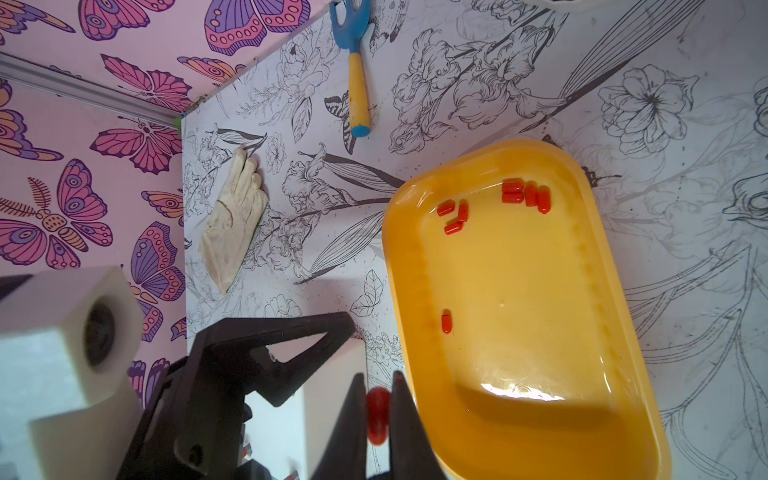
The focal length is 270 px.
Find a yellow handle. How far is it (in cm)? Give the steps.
Location: (358, 97)
Edge pixels: (354, 52), (361, 137)
Apparent span = √((361 − 354)² + (137 − 52)²) = 85 px
Actual span ≈ 10.5 cm
Depth = focal length × actual span ÷ apparent span = 270 × 10.5 ÷ 85 = 33.4 cm
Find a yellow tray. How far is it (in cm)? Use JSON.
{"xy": [532, 391], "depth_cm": 24.9}
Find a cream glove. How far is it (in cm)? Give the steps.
Location: (241, 202)
Edge pixels: (212, 279), (255, 164)
Apparent span = √((255 − 212)² + (279 − 164)²) = 123 px
Actual span ≈ 24.4 cm
Depth = focal length × actual span ÷ apparent span = 270 × 24.4 ÷ 123 = 53.6 cm
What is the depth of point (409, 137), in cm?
32.4
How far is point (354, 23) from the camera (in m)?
0.358
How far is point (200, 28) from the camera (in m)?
0.459
